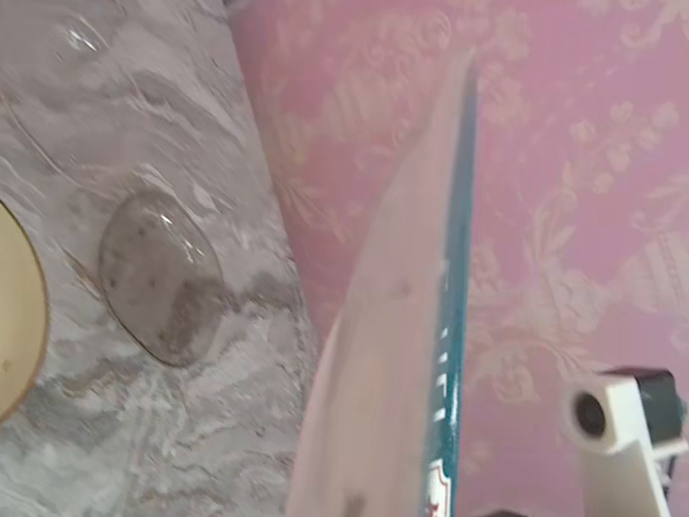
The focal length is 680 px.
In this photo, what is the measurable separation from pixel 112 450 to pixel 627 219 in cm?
54.2

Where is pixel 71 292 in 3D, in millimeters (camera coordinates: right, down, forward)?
(-221, 25, 535)

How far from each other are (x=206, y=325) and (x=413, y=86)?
1.188 feet

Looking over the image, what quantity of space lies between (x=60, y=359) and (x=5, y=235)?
0.326 ft

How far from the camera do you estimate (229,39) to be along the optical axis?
837mm

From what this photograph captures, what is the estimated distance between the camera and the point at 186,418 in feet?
1.984

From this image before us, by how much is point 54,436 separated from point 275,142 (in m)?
0.506

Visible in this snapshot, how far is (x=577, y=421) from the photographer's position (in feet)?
1.125

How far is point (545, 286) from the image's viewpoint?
0.765 meters

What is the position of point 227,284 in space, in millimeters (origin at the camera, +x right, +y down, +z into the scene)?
(-124, 26, 706)

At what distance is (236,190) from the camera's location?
76.8 centimetres

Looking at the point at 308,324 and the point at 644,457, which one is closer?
the point at 644,457

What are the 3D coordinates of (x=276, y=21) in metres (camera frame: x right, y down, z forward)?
(-0.091, -0.286, 0.886)

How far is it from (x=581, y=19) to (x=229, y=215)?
41.3 cm

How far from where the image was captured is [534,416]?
783 millimetres

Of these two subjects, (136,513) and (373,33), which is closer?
(136,513)

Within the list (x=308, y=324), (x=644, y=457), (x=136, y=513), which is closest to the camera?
(x=644, y=457)

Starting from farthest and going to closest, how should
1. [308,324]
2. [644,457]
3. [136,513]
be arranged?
[308,324] → [136,513] → [644,457]

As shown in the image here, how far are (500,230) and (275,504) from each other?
0.371 meters

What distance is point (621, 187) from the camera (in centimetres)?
72.3

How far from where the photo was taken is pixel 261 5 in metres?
0.894

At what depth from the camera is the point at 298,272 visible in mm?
903
